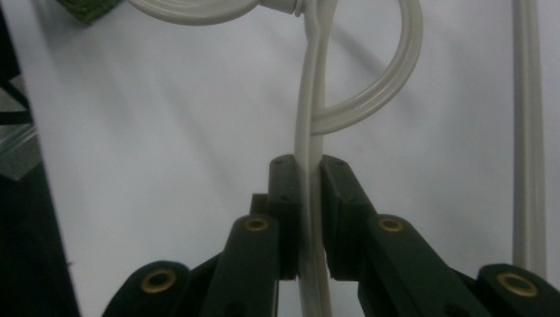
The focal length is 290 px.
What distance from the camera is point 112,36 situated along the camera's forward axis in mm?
264

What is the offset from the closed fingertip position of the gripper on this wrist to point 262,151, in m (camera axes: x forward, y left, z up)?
(0.070, 0.020, 0.011)

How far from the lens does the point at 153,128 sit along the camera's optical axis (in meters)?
0.212

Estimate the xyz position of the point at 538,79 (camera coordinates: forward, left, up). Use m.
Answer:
(0.145, -0.131, 0.040)

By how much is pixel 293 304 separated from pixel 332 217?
0.286ft

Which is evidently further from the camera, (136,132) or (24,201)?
(24,201)

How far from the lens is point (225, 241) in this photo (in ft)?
0.549

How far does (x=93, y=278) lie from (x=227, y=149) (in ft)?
0.385

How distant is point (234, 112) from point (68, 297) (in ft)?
0.730

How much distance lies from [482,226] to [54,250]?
34.0 centimetres

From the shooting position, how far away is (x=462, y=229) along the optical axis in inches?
5.46

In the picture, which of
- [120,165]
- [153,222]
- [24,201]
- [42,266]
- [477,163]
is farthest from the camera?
[24,201]

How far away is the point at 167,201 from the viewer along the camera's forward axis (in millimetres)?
187

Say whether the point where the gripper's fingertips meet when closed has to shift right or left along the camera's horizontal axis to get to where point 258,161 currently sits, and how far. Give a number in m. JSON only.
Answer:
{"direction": "left", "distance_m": 0.022}

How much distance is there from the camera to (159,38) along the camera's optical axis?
247mm

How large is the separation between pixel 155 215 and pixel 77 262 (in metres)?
0.061

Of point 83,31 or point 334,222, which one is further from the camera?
point 83,31

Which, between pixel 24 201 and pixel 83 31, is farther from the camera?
pixel 24 201

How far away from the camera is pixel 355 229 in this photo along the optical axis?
0.071 m

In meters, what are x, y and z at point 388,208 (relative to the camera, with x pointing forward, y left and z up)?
(0.151, -0.057, -0.026)

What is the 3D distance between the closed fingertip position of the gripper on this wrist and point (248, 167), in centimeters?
7.4

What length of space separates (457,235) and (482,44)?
117 millimetres

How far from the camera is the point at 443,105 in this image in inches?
6.45

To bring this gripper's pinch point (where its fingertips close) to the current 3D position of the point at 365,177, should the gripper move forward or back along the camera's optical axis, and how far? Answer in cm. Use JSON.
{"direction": "forward", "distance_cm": 4.8}

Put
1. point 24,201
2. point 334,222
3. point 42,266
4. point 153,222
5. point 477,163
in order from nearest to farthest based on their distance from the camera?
point 334,222 → point 477,163 → point 153,222 → point 42,266 → point 24,201

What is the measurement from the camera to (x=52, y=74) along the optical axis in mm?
266

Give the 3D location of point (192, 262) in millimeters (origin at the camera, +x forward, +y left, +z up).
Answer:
(168, 51, -61)
